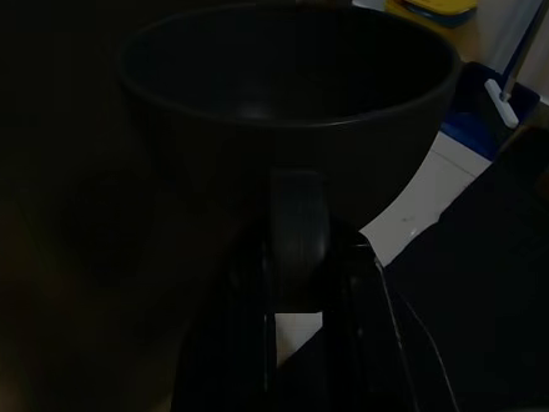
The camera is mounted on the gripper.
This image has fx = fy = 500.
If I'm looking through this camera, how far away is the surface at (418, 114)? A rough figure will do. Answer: 11 cm
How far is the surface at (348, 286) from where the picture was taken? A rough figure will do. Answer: 8 cm
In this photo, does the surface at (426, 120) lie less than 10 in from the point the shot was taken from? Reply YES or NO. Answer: YES
